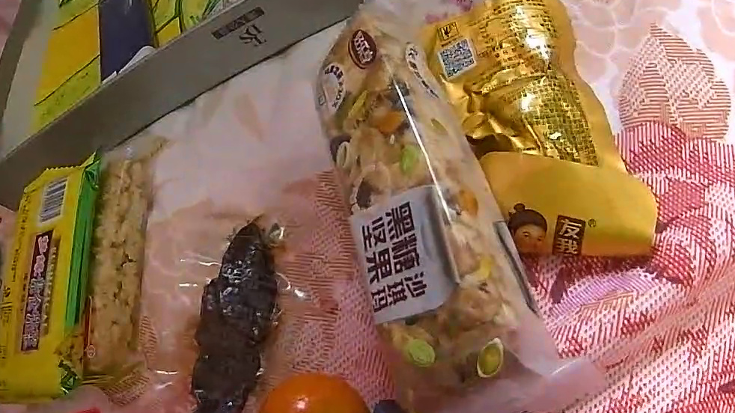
the yellow wafer pack at pixel [47, 288] observed depth (m) ... 0.209
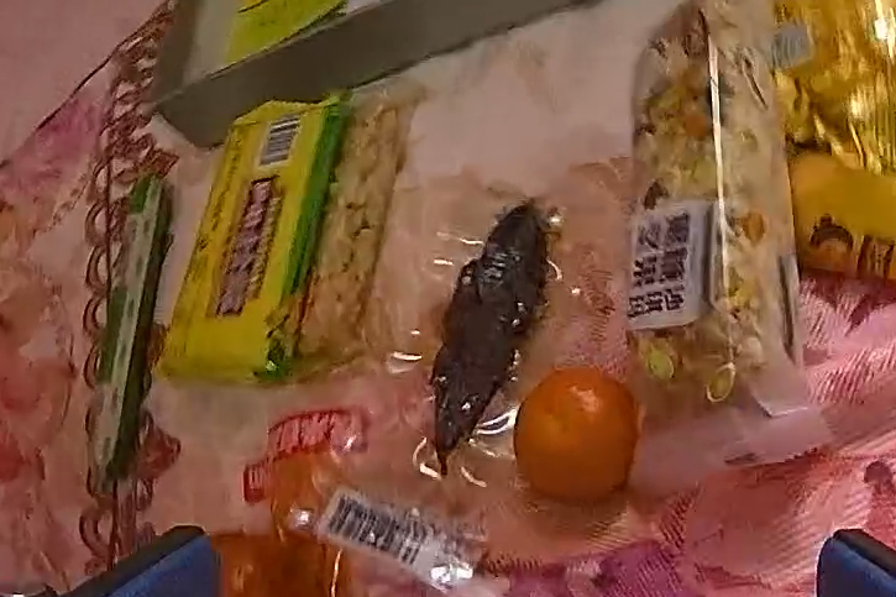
the gold packet at pixel [865, 131] observed depth (m) ... 0.234
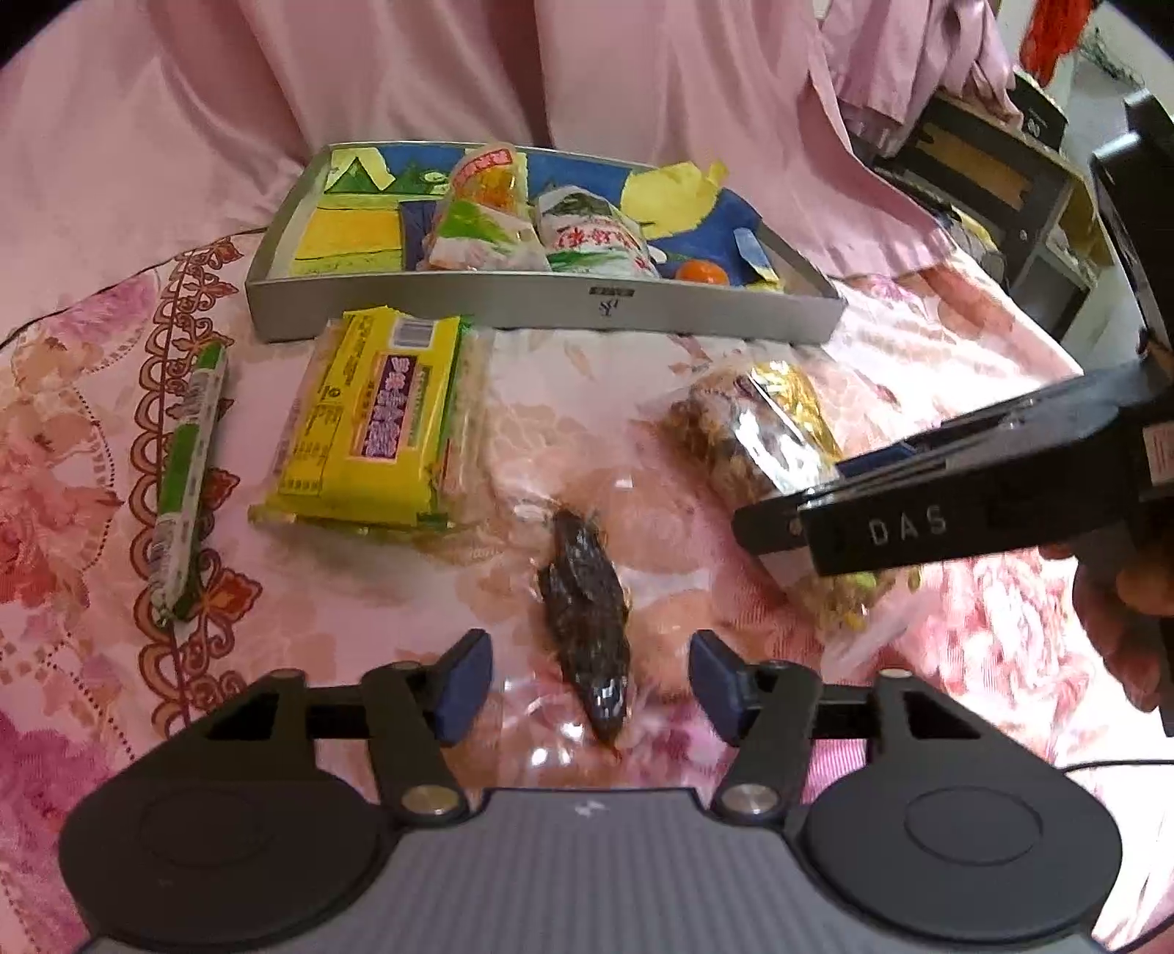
the dark snack at pixel [588, 624] observed depth (m) ... 0.164
